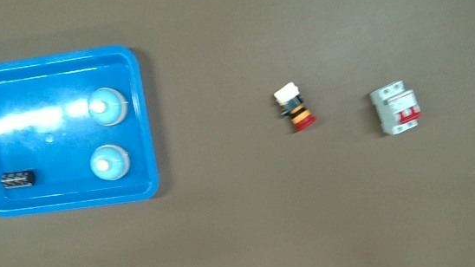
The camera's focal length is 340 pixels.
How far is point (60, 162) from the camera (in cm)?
61.6
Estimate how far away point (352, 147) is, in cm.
58.7
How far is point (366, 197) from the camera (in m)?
0.60
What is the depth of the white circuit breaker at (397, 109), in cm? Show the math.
Physical size ≈ 7.6 cm
Opposite edges: (388, 85), (405, 129)
Size in the image = √((405 - 388)² + (129 - 85)²) = 47 px
Distance = focal length · physical size / size in the image = 340 · 7.6 / 47 = 55.0 cm
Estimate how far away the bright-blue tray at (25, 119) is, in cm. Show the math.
Physical size ≈ 26.2 cm
Opposite edges: (43, 57), (67, 209)
Size in the image = √((67 - 43)² + (209 - 57)²) = 154 px
Distance = focal length · physical size / size in the image = 340 · 26.2 / 154 = 57.8 cm
